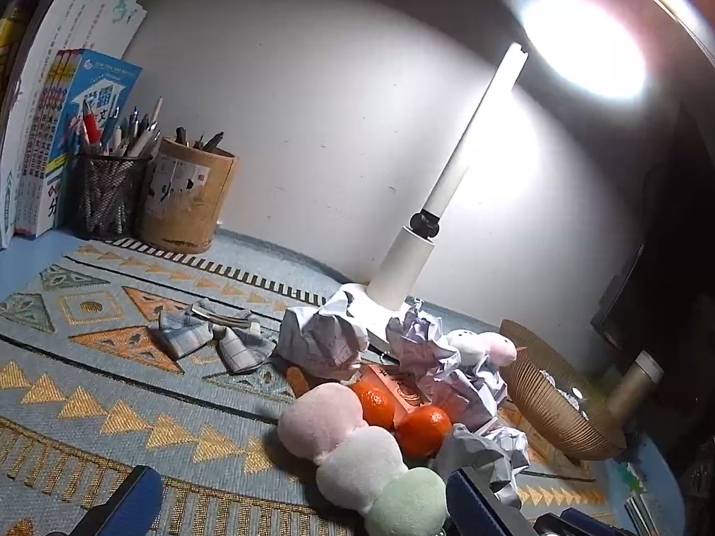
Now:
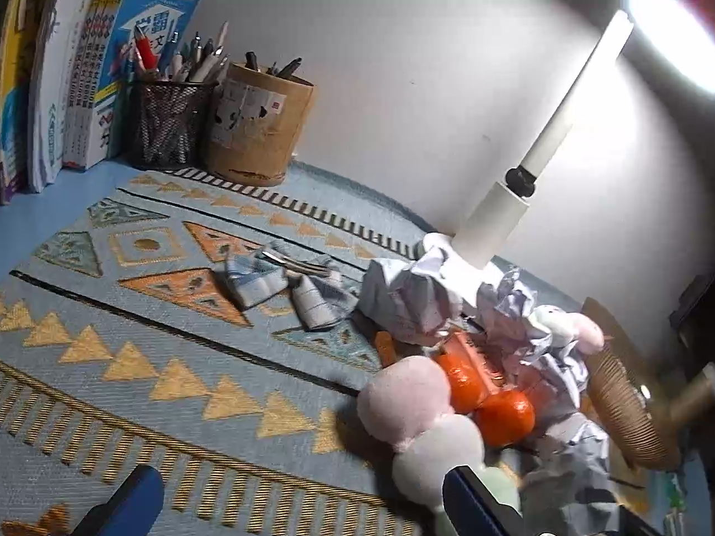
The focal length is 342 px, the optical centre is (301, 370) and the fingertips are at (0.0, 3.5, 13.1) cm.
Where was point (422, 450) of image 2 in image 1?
[340, 460]
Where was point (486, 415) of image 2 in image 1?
[405, 431]
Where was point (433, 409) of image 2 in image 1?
[345, 423]
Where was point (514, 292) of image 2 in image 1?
[419, 321]
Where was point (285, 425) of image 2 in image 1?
[217, 450]
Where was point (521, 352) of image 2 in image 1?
[432, 373]
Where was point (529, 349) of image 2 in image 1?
[438, 368]
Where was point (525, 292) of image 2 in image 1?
[429, 319]
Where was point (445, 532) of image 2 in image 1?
[378, 533]
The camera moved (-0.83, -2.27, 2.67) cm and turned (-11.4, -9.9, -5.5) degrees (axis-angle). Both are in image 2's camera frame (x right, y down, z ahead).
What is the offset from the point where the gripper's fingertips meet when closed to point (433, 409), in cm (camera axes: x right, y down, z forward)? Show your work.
Match in image 1: (345, 423)
Lens distortion: small
Without the rotation = (345, 423) rotated by (11.4, 9.9, 5.5) degrees = (404, 362)
Shift in y = 362 - 409 = -47 px
Pixels from centre = 362 - 370 = -8 px
Depth = (focal length * move down - pixels from centre * move ahead) / shift = (342 * (-2.27) - (-8) * 2.67) / (-47) = (-776.34 - (-21.36)) / (-47) = -754.98 / (-47) = 16.1 cm
Right of the camera ≈ 6.6 cm
Down from the camera ≈ 1.9 cm
From the fingertips = (right, down, depth) - fingertips = (6.6, 1.9, 16.1) - (0.0, 3.5, 13.1) = (6.6, -1.6, 3.0) cm
Is that point where the fingertips would close? no
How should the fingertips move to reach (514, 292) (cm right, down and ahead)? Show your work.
Match in image 1: (419, 321)
Lens distortion: too large to triangulate
Depth by eye ≈ 20.7 cm
Right of the camera ≈ 15.4 cm
Down from the camera ≈ -5.6 cm
From the fingertips = (right, down, depth) - fingertips = (15.4, -5.6, 20.7) - (0.0, 3.5, 13.1) = (15.4, -9.1, 7.6) cm
Is that point where the fingertips would close? no
